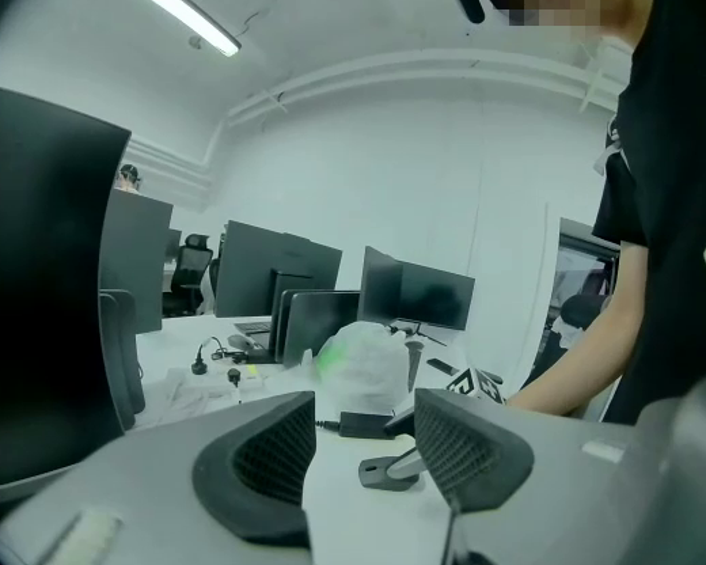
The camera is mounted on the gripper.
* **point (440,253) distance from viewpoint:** 137.8cm
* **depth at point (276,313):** 70.1cm
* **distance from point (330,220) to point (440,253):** 100.4cm
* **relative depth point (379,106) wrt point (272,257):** 95.6cm
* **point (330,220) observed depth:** 182.3cm
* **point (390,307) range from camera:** 99.8cm
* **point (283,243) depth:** 75.4cm
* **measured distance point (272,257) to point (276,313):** 20.4cm
